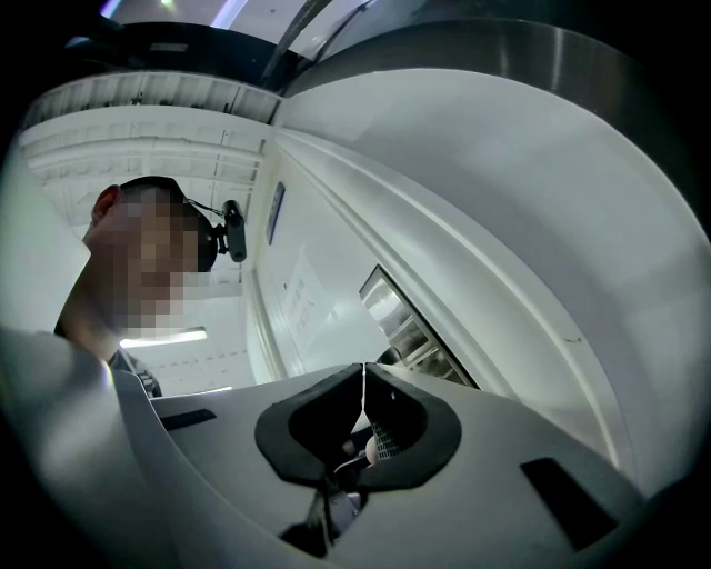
### Point (x=467, y=261) is how far from the camera?
0.133 m, roughly.

### Estimate how far point (x=329, y=261) lies from point (x=482, y=211) in the physical scene.
It's about 0.297 m.

### What's the depth of point (x=482, y=211) in this frame?
Looks like 0.143 m.

### depth of point (x=329, y=261)
The camera is 0.368 m from point (x=329, y=261).

